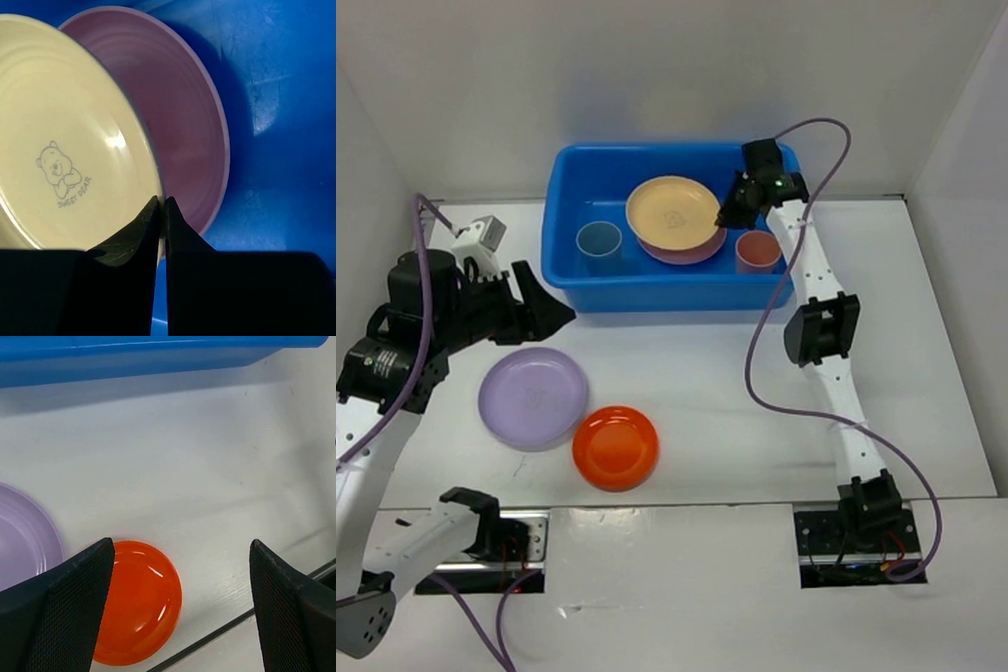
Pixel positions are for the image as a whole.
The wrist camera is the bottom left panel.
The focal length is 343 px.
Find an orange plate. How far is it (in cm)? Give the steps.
Pixel: (137, 600)
Endpoints: (131, 664), (153, 547)
Span in the image = sqrt((153 - 131)**2 + (664 - 547)**2) = 119 px
Physical span ~ 14.6 cm
Distance = focal length * physical span / span in the image = 343 * 14.6 / 119 = 42.1 cm
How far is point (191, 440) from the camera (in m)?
0.520
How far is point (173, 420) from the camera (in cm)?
50.9
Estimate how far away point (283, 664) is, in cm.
9.3
